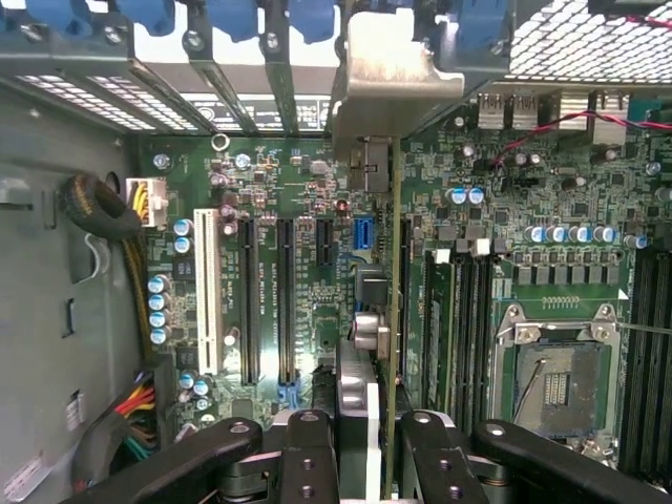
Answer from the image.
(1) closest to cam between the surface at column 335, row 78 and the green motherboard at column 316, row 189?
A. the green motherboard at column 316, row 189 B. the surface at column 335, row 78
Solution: B. the surface at column 335, row 78
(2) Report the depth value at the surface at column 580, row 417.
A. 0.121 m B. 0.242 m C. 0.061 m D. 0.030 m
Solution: B. 0.242 m
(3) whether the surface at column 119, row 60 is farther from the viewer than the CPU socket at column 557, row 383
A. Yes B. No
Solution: B. No
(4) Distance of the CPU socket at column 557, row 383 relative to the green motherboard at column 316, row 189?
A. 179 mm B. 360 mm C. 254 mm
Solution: A. 179 mm
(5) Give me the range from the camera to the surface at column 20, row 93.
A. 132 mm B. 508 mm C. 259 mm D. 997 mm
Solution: A. 132 mm
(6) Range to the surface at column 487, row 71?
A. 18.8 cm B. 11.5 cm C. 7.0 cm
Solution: B. 11.5 cm
